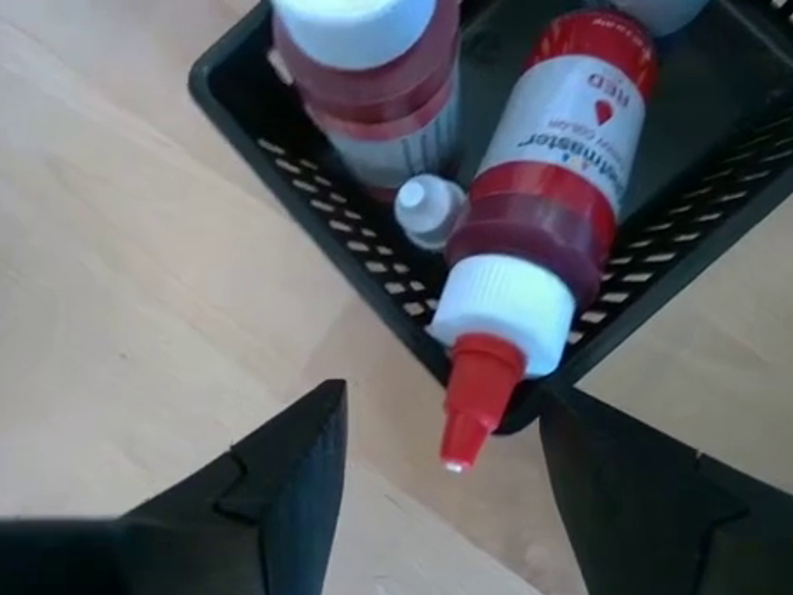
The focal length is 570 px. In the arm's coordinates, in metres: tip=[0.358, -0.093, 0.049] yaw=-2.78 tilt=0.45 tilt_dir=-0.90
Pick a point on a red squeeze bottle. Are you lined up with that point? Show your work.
Red squeeze bottle: pixel (529, 244)
Where the gripper would land: (451, 405)
Offset right in the image: about 0.016 m
Offset up in the image: about 0.033 m
Image right, in the arm's axes = (cos(yaw), sin(yaw)) = (cos(-2.78), sin(-2.78)) = (-0.935, -0.354)
Image up, in the arm's axes = (-sin(yaw), cos(yaw)) = (0.354, -0.935)
Move = offset right * image right + offset up * image up = 0.016 * (-0.935, -0.354) + 0.033 * (0.354, -0.935) = (-0.003, -0.037) m
Target = tip + move = (0.358, -0.093) + (-0.003, -0.037) = (0.355, -0.130) m
Length of the move = sqrt((-0.003)^2 + (-0.037)^2) = 0.037 m
Lined up (within 0.02 m)? 0.037 >= 0.02, so no
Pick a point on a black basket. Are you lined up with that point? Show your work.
Black basket: pixel (788, 70)
Where the gripper would land: (451, 405)
Offset right in the image: about 0.097 m
Offset up in the image: about 0.095 m
Image right, in the arm's axes = (cos(yaw), sin(yaw)) = (cos(-2.78), sin(-2.78)) = (-0.935, -0.354)
Image up, in the arm's axes = (-sin(yaw), cos(yaw)) = (0.354, -0.935)
Move = offset right * image right + offset up * image up = 0.097 * (-0.935, -0.354) + 0.095 * (0.354, -0.935) = (-0.057, -0.123) m
Target = tip + move = (0.358, -0.093) + (-0.057, -0.123) = (0.301, -0.216) m
Length of the move = sqrt((-0.057)^2 + (-0.123)^2) = 0.136 m
Lined up (within 0.02 m)? 0.136 >= 0.02, so no
